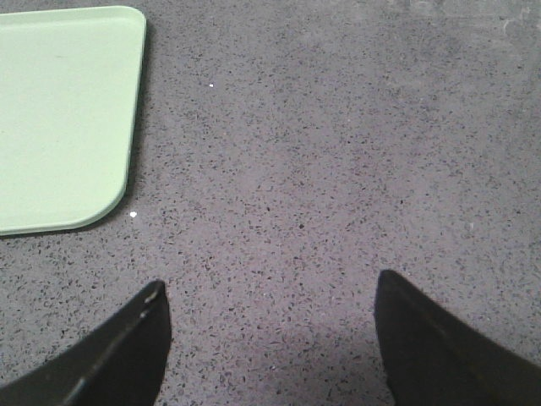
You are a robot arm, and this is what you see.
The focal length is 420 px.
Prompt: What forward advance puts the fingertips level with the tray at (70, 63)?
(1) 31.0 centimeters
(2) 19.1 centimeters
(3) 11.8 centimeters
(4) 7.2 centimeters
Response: 1

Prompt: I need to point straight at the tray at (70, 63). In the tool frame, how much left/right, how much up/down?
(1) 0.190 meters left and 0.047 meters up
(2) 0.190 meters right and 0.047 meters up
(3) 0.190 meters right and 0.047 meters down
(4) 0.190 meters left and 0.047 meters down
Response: 1

